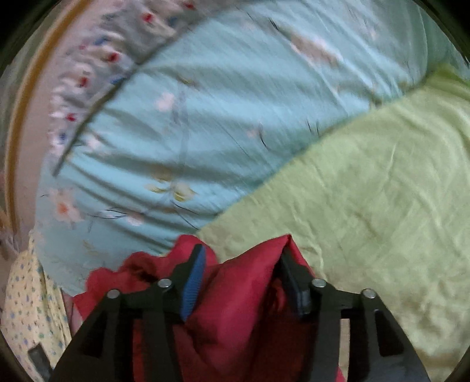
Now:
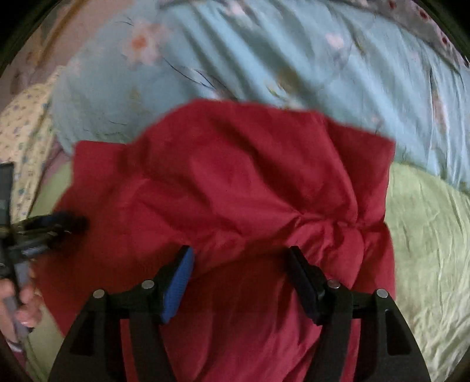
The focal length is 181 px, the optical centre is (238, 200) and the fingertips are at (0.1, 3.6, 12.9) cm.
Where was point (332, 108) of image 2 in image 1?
[207, 162]
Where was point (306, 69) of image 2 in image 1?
[162, 152]
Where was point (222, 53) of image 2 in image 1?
[107, 187]
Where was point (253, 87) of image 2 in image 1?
[141, 198]
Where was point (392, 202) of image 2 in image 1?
[327, 195]
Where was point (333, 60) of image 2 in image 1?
[175, 121]
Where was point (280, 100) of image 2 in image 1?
[169, 191]
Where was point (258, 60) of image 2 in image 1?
[130, 172]
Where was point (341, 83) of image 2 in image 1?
[196, 135]
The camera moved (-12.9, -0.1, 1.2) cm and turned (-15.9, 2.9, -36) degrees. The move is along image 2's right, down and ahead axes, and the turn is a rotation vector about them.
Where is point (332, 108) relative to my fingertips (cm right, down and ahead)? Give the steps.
In image 1: (207, 162)
Lens distortion: too large to triangulate
Depth ~ 20.8 cm
Right of the camera ~ 13.5 cm
Down from the camera ~ -13.1 cm
Offset = (right, down, depth) - fingertips = (13.5, -13.1, 20.8) - (0.1, 3.6, 12.9) = (13.4, -16.7, 7.9) cm
If I closed now, would that point be between the fingertips? no
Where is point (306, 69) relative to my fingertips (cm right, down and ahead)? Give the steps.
In image 1: (162, 152)
Lens distortion: too large to triangulate
Depth ~ 18.2 cm
Right of the camera ~ 9.2 cm
Down from the camera ~ -17.6 cm
Offset = (right, down, depth) - fingertips = (9.2, -17.6, 18.2) - (0.1, 3.6, 12.9) = (9.1, -21.2, 5.3) cm
If I closed now, would that point be between the fingertips? no
